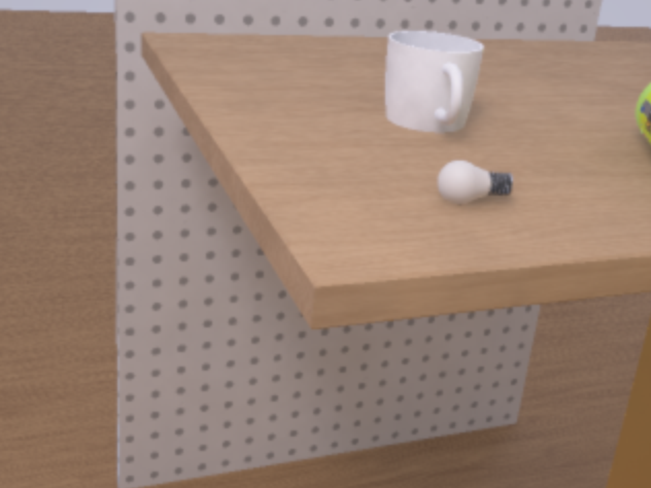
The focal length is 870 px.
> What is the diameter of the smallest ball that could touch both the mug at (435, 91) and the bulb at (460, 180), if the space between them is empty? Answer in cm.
10.5 cm
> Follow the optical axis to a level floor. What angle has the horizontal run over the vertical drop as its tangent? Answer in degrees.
65°
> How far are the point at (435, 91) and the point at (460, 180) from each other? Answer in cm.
16.9 cm
